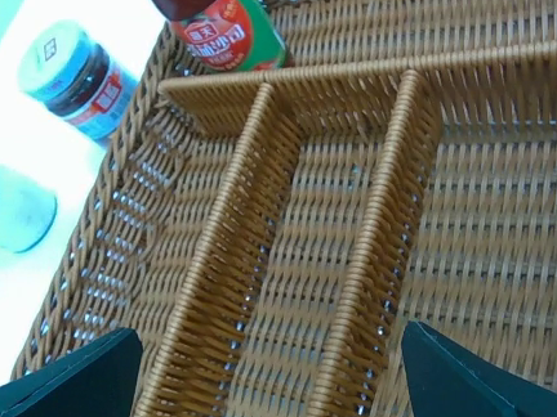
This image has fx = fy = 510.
Question: Right or left: which way to slide the gripper toward the small jar near column 68, row 72?
Answer: left

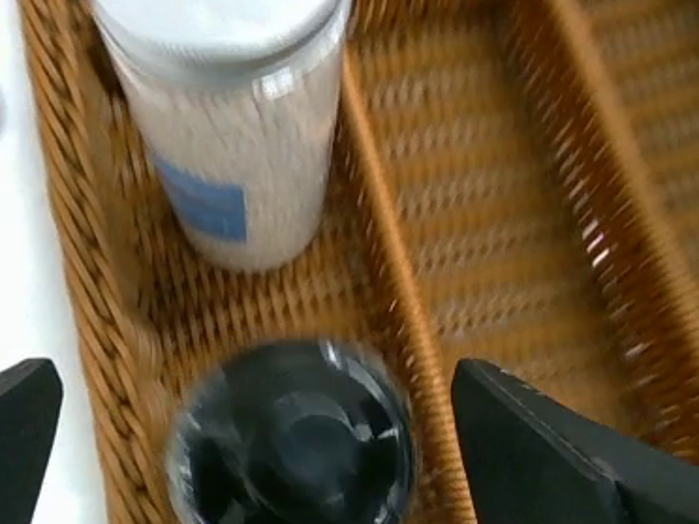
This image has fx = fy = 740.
Question: Right or left: which way to slide the gripper toward the wicker tray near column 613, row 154?
Answer: right

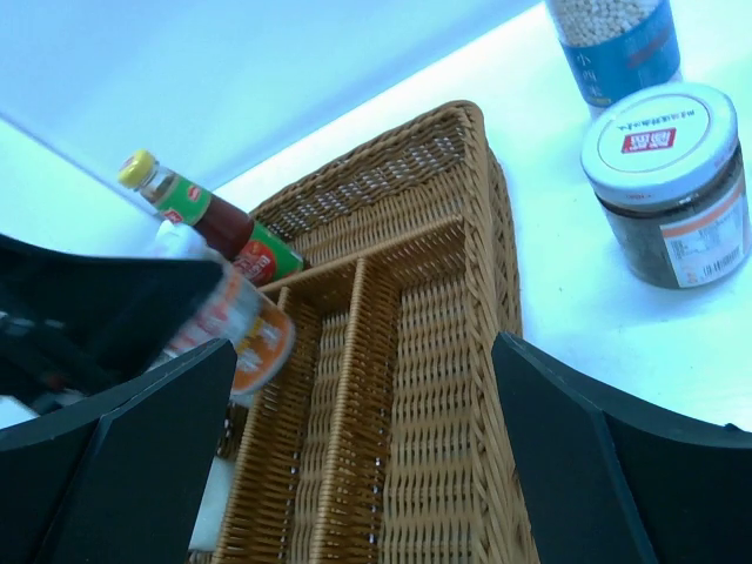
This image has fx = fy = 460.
Question: Right or left: which way to slide the gripper toward the small jar near column 662, row 153?
Answer: right

